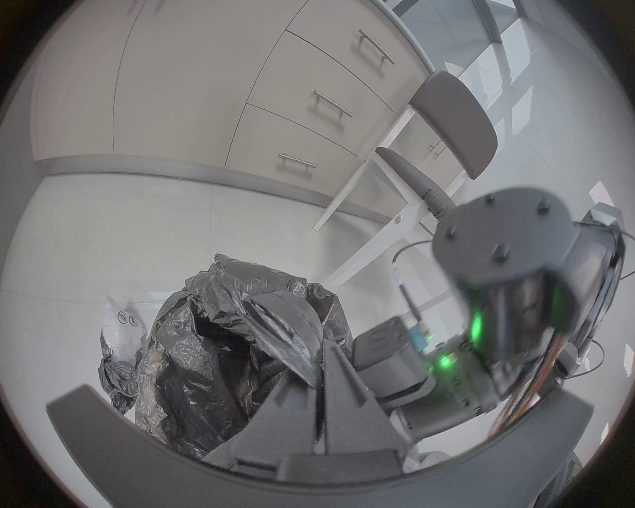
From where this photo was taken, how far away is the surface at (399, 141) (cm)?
60.7
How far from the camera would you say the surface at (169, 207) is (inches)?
16.1
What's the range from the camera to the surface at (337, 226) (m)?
0.871
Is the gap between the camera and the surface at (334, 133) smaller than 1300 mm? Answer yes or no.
Yes.
